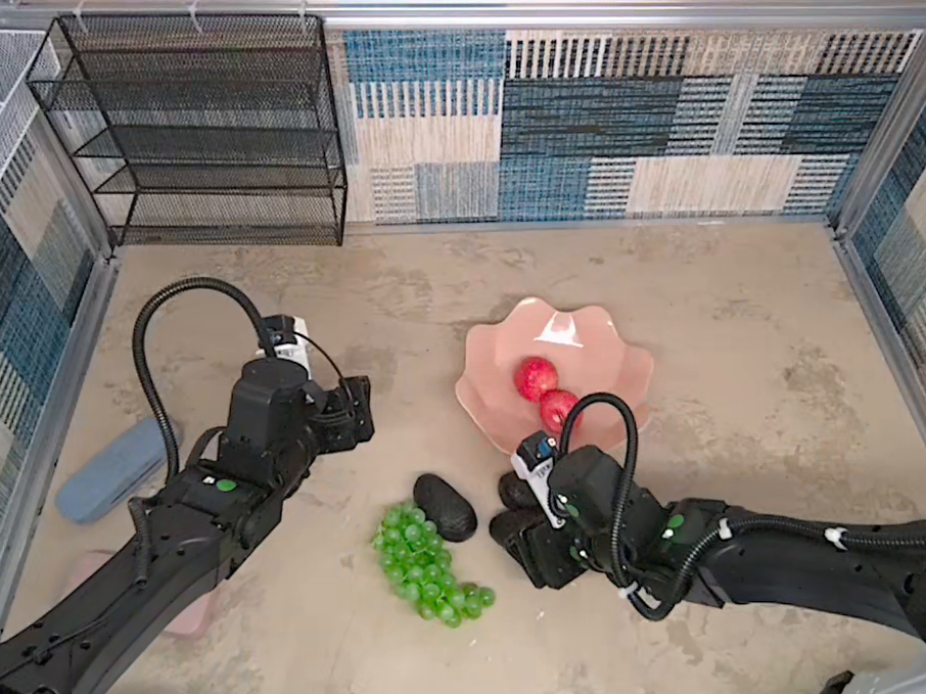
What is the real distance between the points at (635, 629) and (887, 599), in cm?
40.1
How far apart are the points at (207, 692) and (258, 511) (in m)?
0.330
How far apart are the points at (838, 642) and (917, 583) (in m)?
0.435
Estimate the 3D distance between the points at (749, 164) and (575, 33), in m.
0.377
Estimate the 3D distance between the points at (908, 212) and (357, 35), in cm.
81.8
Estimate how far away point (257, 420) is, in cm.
63.5
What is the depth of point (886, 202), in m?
1.174
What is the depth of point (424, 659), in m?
0.824
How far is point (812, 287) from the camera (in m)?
1.162
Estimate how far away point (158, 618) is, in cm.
53.0
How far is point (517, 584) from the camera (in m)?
0.881
